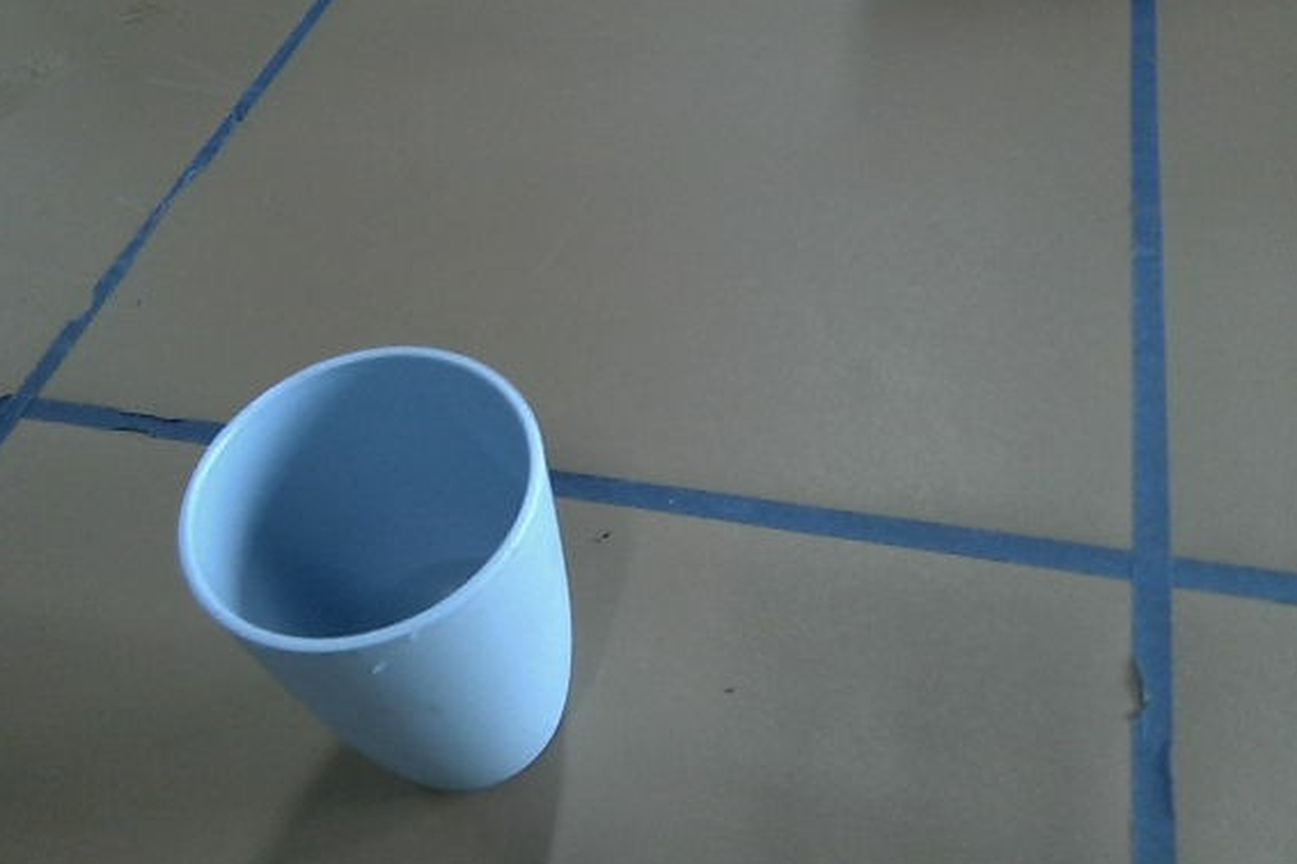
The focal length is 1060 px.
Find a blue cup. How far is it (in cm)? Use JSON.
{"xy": [372, 521], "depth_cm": 28.1}
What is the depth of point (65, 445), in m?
0.391
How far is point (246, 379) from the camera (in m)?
0.399
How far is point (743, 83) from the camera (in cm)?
46.6
